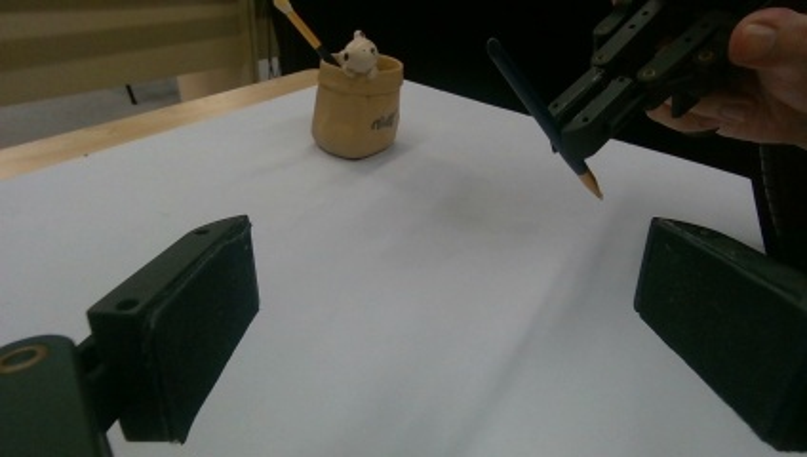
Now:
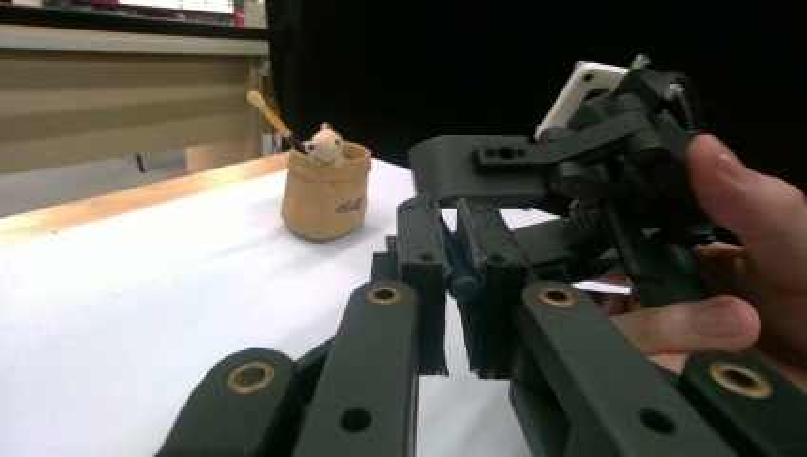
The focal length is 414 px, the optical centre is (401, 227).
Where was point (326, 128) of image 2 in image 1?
[359, 36]
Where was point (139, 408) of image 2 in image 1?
hidden
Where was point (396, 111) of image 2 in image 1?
[403, 28]
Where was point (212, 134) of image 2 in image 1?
[206, 60]
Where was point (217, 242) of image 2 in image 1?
[251, 162]
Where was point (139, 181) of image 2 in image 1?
[134, 114]
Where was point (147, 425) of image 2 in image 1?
hidden
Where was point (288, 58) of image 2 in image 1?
out of view
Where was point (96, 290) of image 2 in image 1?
[142, 209]
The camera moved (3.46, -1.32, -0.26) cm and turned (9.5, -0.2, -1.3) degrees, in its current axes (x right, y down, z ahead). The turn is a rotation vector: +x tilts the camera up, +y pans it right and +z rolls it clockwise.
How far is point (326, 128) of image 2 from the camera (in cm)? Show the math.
Same point in image 1: (359, 36)
Lens distortion: small
With the camera's turn undone = (359, 36) rotated by (-9.5, 0.2, 1.3) degrees = (366, 113)
Disparity in x = 366 − 326 = 40 px
Pixels from centre = 366 − 401 = -35 px
Depth = (focal length × move right − pixels from centre × move ahead) ÷ disparity = (414 × 3.46 − (-35) × (-0.26)) ÷ 40 = (1432.44 − 9.1) ÷ 40 = 1423.34 ÷ 40 = 35.6 cm
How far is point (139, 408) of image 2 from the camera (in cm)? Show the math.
Same point in image 1: hidden, so can't triangulate
Estimated depth ≈ 20.9 cm
